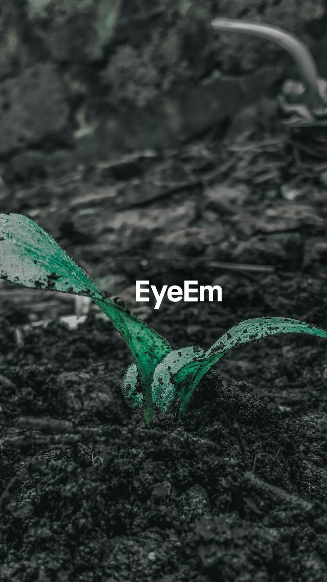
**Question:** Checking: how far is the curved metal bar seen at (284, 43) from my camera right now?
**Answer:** about 45.8 centimeters

